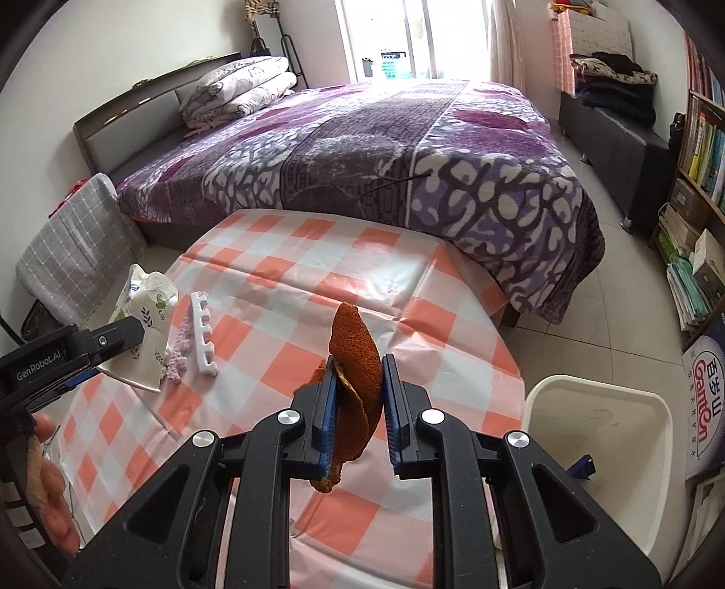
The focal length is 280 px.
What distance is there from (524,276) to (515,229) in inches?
2.80

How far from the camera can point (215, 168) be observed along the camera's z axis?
1.949 ft

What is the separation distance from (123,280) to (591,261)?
1680 millimetres

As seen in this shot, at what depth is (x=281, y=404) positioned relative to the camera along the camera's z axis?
25.7 centimetres

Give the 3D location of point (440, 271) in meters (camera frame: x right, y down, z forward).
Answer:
(0.101, -0.032, 0.352)

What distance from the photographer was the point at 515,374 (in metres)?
0.266

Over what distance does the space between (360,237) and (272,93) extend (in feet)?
5.371

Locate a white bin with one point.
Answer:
[598, 435]

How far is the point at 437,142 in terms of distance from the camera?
42.2 cm

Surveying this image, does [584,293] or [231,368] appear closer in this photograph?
[231,368]

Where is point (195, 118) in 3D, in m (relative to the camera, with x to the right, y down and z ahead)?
(-1.077, -1.150, 1.293)

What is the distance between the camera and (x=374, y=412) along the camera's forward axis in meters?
0.103

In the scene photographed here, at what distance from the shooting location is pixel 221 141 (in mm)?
849

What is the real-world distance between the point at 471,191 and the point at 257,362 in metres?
0.367

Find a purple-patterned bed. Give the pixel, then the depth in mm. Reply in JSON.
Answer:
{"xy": [385, 159], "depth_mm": 413}

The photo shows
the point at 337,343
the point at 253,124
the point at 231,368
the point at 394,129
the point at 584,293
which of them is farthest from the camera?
the point at 253,124

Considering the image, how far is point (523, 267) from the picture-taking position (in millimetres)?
362

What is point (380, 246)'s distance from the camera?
1.285 feet

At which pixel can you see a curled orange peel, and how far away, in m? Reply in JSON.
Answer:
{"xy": [354, 363], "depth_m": 0.104}

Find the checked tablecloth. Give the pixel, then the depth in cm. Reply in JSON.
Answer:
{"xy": [317, 281], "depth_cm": 35.0}

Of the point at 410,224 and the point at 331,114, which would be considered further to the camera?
the point at 331,114
